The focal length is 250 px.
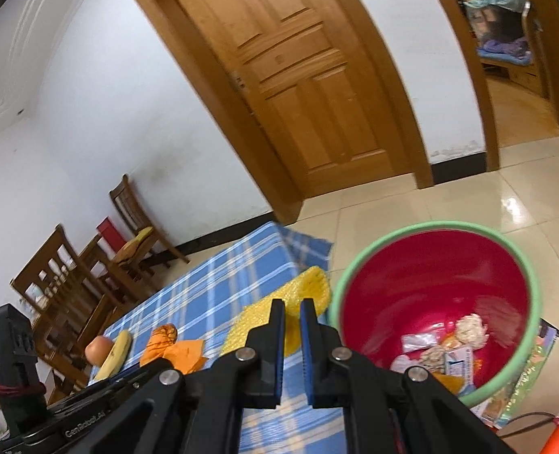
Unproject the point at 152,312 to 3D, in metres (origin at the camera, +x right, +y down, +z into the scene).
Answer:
(-0.276, 0.179, 0.460)

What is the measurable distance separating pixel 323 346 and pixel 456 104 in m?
1.303

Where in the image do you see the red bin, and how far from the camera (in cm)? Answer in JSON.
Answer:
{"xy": [432, 286], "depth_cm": 34.0}

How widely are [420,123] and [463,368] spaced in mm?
1106

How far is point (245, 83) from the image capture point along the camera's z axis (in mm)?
1343

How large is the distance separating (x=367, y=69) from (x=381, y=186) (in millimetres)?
703

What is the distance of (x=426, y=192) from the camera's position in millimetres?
1150

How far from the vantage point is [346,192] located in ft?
5.081

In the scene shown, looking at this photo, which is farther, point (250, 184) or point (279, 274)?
point (250, 184)

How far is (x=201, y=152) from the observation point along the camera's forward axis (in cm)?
145.1

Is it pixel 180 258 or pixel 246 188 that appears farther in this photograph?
pixel 180 258

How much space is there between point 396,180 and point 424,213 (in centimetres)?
39.1

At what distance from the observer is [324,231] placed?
4.460 feet

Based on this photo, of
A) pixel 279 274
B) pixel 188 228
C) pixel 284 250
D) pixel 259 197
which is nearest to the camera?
pixel 279 274

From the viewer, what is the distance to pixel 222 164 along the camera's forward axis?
147.1cm

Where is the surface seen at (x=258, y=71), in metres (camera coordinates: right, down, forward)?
(-0.133, -0.931, 1.276)

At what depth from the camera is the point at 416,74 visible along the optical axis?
2.785ft

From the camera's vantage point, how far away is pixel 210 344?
0.992 feet
